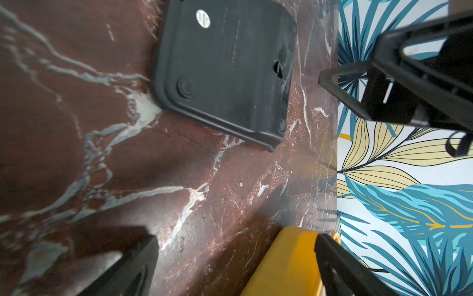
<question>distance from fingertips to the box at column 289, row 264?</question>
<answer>~4.4 inches.</answer>
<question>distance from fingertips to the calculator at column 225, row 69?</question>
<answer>~4.0 inches.</answer>
